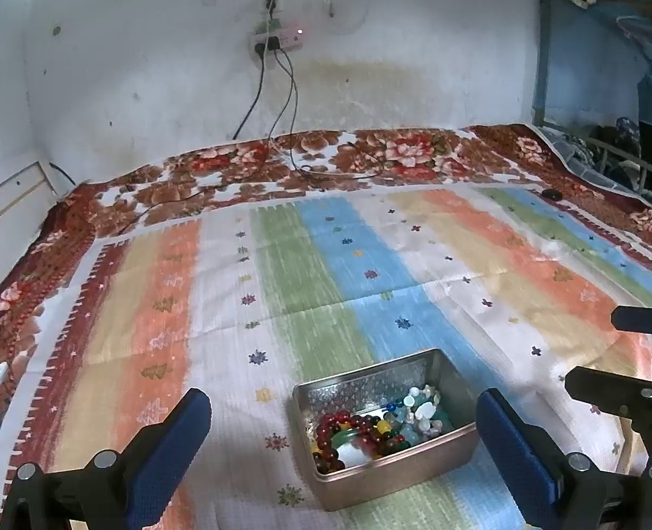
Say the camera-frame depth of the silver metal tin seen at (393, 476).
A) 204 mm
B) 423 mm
A) 204 mm
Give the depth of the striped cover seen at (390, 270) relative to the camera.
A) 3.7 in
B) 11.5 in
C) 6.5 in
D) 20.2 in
D) 20.2 in
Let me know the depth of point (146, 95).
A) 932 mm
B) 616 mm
A) 932 mm
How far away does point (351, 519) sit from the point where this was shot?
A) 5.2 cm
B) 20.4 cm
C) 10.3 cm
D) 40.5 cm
B) 20.4 cm
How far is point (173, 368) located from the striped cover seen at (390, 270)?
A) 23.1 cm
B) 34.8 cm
B) 34.8 cm
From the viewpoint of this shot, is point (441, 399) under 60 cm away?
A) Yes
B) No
A) Yes
